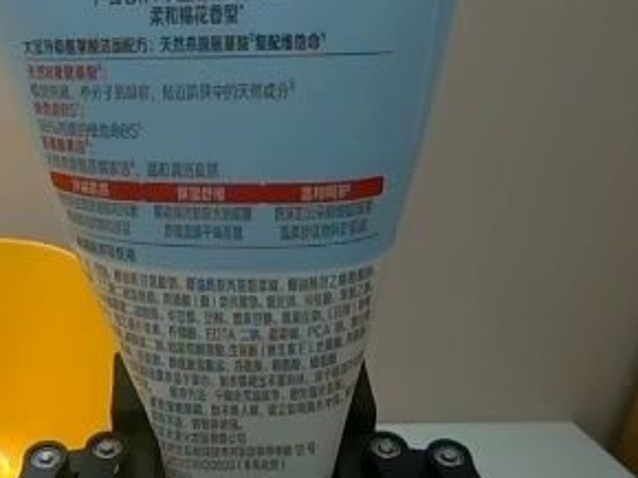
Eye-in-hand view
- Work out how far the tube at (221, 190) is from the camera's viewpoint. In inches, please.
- Looks like 4.9 inches.
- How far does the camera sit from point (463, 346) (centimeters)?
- It's roughly 57.4 centimeters from the lens.
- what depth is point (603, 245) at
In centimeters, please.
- Estimated at 58.1 centimeters.
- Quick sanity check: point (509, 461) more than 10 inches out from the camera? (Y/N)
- Y.
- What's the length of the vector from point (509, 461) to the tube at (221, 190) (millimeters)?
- It's about 491 millimeters.
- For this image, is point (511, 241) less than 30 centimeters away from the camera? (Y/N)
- N.
